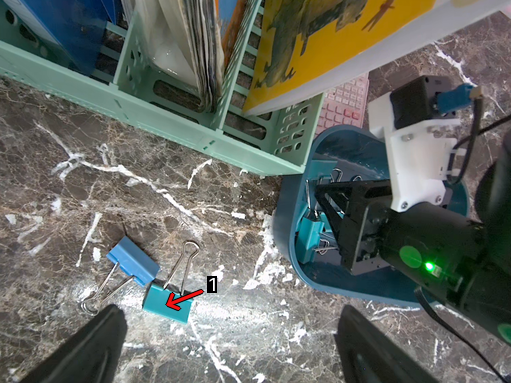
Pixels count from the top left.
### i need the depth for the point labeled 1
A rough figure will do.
10 in

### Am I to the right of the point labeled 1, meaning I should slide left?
yep

